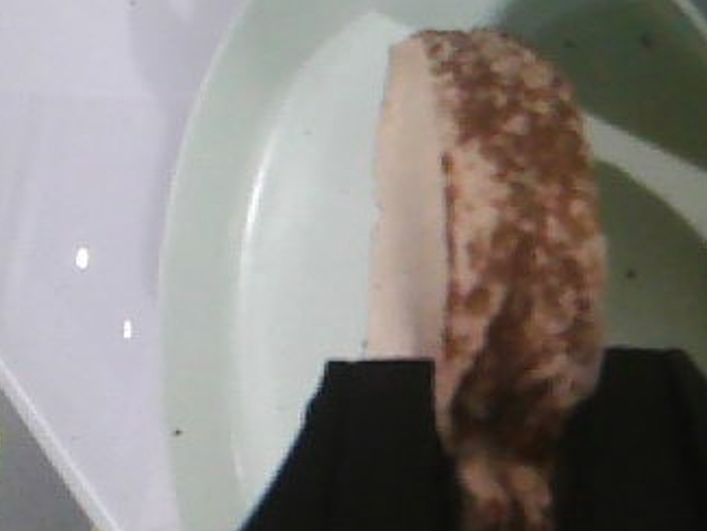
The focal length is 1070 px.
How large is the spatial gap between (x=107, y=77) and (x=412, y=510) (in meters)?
0.30

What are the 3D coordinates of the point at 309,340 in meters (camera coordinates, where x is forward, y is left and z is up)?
(0.264, 0.010, -0.018)

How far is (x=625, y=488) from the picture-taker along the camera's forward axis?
91 millimetres

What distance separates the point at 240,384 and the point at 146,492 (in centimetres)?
8.0

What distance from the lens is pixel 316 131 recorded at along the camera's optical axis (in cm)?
25.9

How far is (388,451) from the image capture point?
96 millimetres

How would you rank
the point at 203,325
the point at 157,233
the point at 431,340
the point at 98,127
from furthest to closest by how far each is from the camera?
the point at 98,127
the point at 157,233
the point at 203,325
the point at 431,340

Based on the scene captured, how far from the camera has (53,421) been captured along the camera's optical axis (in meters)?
0.40

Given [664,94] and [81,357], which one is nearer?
[664,94]

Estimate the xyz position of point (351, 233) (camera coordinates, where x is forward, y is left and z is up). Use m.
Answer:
(0.250, 0.001, 0.007)

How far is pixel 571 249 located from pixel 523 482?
0.067ft

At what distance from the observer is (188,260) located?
0.900 ft

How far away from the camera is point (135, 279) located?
1.140 ft

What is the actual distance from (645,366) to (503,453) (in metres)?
0.02

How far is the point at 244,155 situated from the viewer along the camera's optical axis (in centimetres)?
26.6

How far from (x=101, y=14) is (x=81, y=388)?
12.5 cm

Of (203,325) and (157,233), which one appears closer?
(203,325)

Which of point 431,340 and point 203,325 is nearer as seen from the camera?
point 431,340

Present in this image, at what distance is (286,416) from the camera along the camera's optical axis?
10.65 inches

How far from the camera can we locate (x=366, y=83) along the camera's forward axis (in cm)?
24.4

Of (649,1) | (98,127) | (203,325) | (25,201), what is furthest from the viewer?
(25,201)

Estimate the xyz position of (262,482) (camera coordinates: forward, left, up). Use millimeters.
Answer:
(275, 22, -52)
